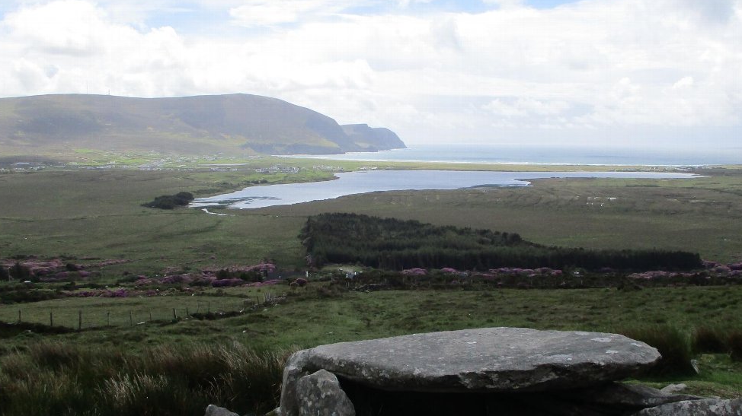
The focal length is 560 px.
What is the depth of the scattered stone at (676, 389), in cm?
773.8
